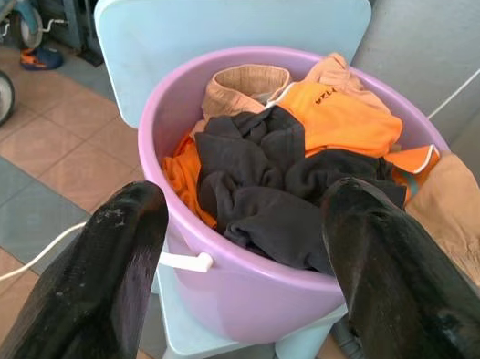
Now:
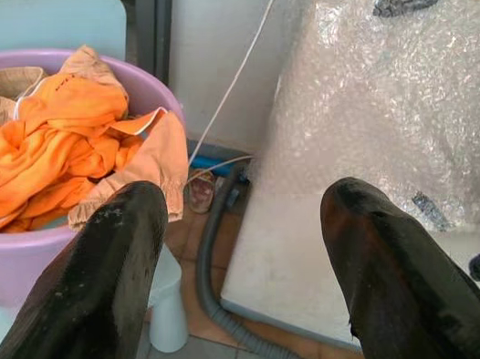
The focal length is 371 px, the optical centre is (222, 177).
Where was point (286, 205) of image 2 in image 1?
out of view
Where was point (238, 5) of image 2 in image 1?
[457, 16]
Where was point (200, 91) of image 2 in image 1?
hidden
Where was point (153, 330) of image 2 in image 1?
[285, 343]
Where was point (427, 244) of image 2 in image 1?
on the gripper
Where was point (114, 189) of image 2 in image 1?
hidden
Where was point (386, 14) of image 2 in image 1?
out of view
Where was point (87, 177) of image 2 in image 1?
hidden
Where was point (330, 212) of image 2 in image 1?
on the gripper
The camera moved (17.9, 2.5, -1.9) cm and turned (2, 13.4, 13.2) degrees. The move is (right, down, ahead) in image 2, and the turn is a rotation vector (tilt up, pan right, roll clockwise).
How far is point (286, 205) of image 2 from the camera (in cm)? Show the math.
In image 1: out of view, so can't triangulate
Estimated depth ~ 54.6 cm
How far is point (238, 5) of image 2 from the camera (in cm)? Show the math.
In image 1: (457, 16)
Lens distortion: small
Without the rotation = (457, 16) rotated by (-2, -13.4, -13.2) degrees = (312, 11)
Disparity in x = 312 - 238 = 74 px
Pixels from centre = 312 - 222 = 90 px
Depth = (focal length * move right - pixels from centre * move ahead) / disparity = (371 * 17.9 - 90 * (-1.9)) / 74 = (6640.9 - (-171)) / 74 = 6811.9 / 74 = 92.1 cm
